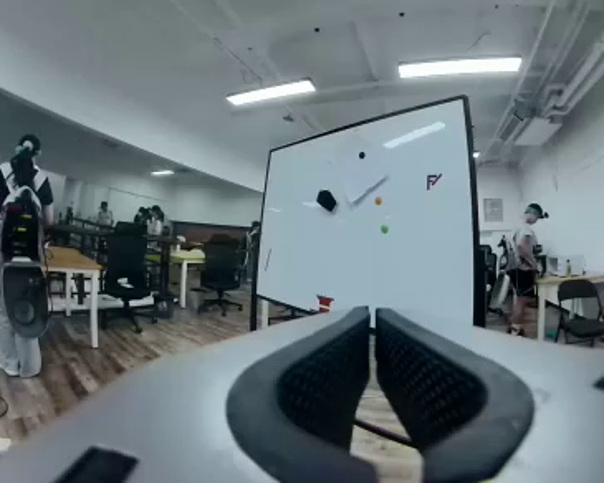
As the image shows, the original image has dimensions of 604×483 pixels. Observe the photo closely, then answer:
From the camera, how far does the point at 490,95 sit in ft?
8.63

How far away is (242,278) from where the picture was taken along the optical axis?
472.1 centimetres

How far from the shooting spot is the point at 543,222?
3324 mm

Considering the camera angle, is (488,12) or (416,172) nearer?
(416,172)

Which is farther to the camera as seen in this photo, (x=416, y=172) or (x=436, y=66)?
(x=436, y=66)

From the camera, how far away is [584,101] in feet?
5.40

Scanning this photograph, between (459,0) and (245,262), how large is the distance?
5.02 m

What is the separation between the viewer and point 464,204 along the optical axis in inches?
28.12

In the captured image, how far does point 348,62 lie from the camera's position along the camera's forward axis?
301.6cm

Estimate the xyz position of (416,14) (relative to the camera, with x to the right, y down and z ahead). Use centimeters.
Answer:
(117.2, -258.8, 189.4)

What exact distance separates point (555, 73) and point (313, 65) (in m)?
3.45

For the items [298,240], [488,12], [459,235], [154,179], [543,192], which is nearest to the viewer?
[459,235]

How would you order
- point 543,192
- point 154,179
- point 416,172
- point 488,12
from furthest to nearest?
point 154,179
point 543,192
point 488,12
point 416,172

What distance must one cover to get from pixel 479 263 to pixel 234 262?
12.799 feet

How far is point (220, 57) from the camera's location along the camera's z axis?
3.20 m

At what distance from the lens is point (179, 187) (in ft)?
17.19

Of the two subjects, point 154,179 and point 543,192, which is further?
point 154,179

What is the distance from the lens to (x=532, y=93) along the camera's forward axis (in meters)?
2.21

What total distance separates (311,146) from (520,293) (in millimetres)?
3032

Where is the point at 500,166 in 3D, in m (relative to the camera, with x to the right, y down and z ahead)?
(4.618, -1.626, 4.466)

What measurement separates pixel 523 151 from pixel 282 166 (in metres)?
5.48

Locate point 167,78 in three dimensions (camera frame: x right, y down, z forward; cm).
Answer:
(-229.9, -242.6, 342.7)

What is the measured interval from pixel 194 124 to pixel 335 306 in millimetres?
4341
